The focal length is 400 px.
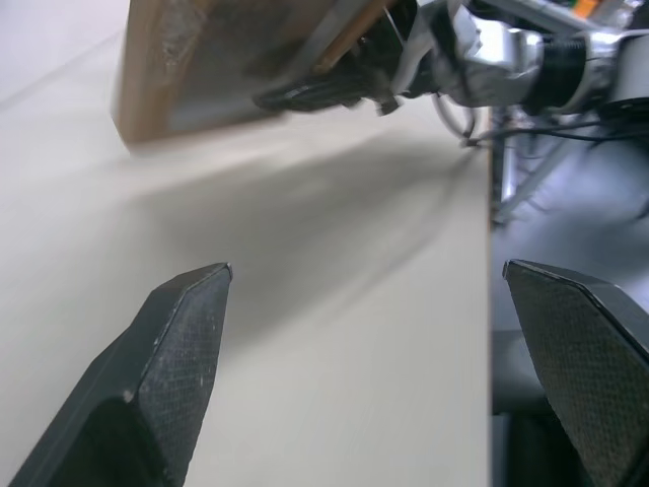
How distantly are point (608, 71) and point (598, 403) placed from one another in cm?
37.2

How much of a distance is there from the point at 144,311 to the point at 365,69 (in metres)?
0.204

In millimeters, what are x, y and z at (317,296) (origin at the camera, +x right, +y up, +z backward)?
(-4, -34, -267)

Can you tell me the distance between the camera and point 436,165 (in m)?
0.383

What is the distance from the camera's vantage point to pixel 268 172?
1.081 feet

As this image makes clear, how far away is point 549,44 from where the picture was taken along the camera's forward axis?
0.328 metres

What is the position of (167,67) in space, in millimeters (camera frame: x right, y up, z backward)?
(-73, 82, -184)

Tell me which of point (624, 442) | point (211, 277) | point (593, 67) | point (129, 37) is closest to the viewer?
point (624, 442)

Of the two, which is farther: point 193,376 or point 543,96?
point 543,96

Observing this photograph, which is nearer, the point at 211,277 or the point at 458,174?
the point at 211,277

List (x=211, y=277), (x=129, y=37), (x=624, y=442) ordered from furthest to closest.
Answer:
1. (x=129, y=37)
2. (x=211, y=277)
3. (x=624, y=442)

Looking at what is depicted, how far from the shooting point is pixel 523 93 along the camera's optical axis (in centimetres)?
33.5

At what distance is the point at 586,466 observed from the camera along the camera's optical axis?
0.230 ft

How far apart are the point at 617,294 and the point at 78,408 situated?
0.295ft

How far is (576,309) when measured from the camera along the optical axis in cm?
7.4

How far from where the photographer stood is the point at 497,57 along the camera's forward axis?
0.300 metres

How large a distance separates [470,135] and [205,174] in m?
0.279

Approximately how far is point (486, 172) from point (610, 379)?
361 millimetres

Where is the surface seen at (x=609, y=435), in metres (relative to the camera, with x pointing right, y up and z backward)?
(0.047, -0.031, -0.065)

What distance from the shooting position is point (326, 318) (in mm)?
258

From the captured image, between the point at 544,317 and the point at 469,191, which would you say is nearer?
the point at 544,317

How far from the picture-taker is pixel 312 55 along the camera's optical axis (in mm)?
206

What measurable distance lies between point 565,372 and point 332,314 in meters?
0.190
